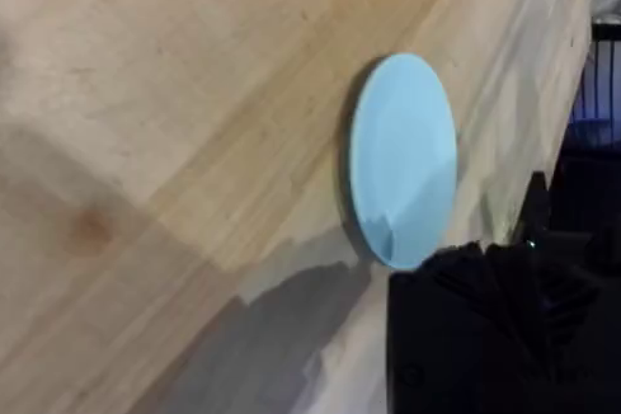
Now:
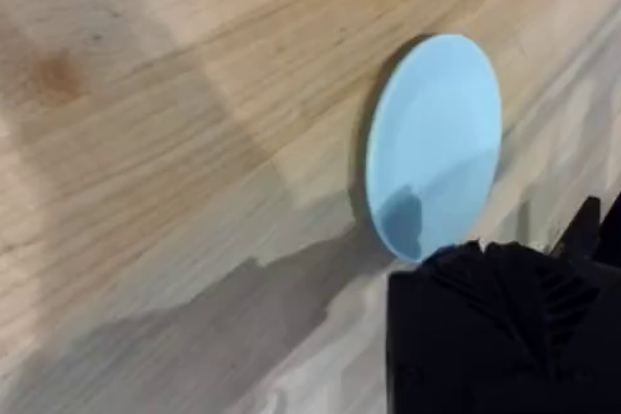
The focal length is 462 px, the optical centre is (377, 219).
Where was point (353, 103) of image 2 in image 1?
[332, 160]
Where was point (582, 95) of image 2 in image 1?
[510, 85]
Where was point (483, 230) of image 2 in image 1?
[455, 230]
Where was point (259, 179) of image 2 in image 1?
[271, 256]
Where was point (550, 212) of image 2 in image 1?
[506, 196]
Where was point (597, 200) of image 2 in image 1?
[541, 173]
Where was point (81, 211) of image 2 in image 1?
[134, 338]
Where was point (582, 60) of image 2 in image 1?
[504, 54]
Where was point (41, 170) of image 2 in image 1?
[94, 315]
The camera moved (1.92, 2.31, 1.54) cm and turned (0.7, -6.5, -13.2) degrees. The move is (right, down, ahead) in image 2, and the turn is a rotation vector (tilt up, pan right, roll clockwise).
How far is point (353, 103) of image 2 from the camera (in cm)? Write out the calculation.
Match in image 1: (332, 160)
Lens distortion: small
Without the rotation = (332, 160) rotated by (-0.7, 6.5, 13.2) degrees = (398, 163)
Disparity in y = 163 - 103 = 60 px
Pixels from centre = 163 - 219 = -56 px
Depth = (focal length * move down - pixels from centre * move ahead) / disparity = (462 * 2.31 - (-56) * 1.54) / 60 = (1067.22 - (-86.24)) / 60 = 1153.46 / 60 = 19.2 cm
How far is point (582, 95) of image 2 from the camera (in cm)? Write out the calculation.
Match in image 1: (510, 85)
Lens distortion: small
Without the rotation = (510, 85) rotated by (-0.7, 6.5, 13.2) degrees = (596, 127)
Disparity in y = 127 - 95 = 32 px
Pixels from centre = 127 - 219 = -92 px
Depth = (focal length * move down - pixels from centre * move ahead) / disparity = (462 * 2.31 - (-92) * 1.54) / 32 = (1067.22 - (-141.68)) / 32 = 1208.9 / 32 = 37.8 cm
